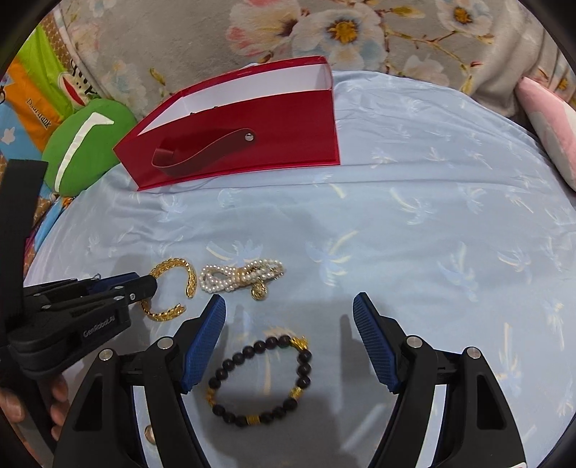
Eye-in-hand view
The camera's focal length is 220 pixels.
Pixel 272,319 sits 14.2 centimeters from the camera.
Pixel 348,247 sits 16.7 centimeters from the camera.
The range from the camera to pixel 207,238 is 19.8 centimeters.
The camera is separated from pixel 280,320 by 14.0 centimeters.
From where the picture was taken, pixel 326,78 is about 33.1 centimeters away.
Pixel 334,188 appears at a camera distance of 20.9 centimeters.
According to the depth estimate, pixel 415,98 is 31.9 centimeters from the camera.
